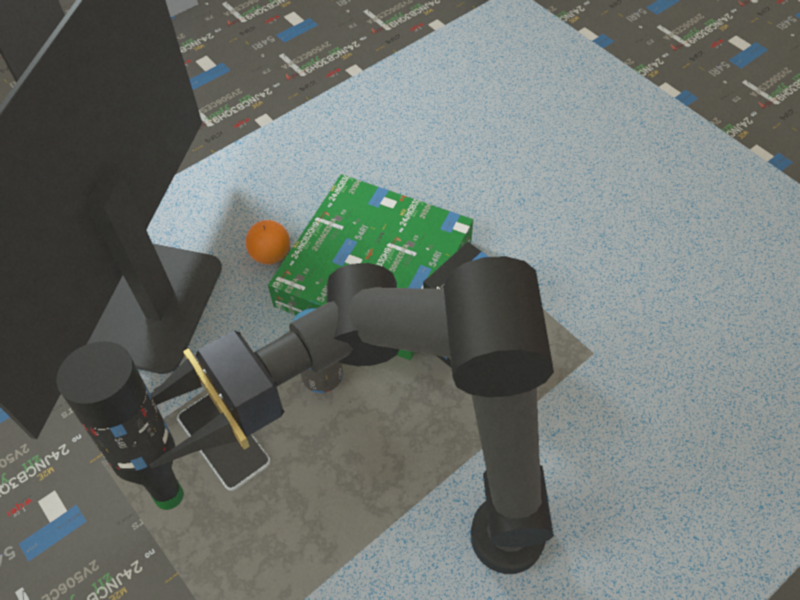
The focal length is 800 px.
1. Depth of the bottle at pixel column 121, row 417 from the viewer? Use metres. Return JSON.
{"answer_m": 0.655}
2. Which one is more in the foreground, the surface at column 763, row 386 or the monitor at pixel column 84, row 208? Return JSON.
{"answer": "monitor at pixel column 84, row 208"}
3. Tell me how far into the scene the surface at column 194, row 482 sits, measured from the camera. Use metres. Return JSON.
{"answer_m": 1.097}
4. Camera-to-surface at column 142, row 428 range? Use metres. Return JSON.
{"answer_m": 0.683}
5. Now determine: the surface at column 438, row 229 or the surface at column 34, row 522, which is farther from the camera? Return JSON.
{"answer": "surface at column 34, row 522"}
